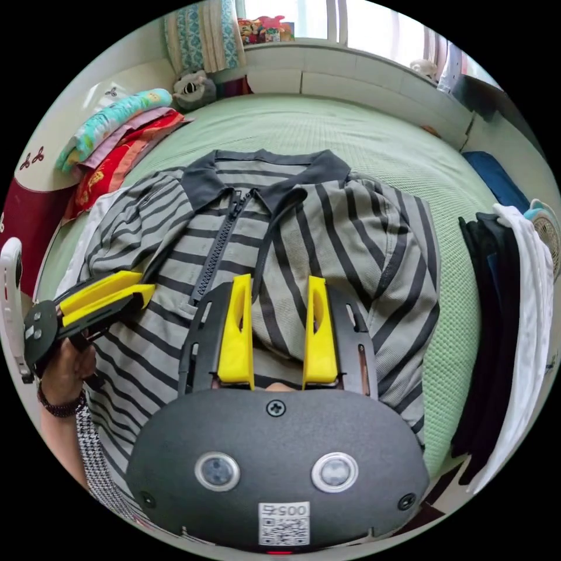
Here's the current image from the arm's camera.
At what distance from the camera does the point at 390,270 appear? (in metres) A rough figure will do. 0.13 metres
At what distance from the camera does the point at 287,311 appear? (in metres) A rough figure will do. 0.13 metres
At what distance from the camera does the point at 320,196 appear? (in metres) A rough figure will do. 0.16 metres
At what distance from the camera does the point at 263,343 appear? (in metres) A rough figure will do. 0.12 metres
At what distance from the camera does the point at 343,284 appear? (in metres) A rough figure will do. 0.13 metres
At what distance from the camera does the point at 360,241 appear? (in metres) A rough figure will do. 0.14 metres
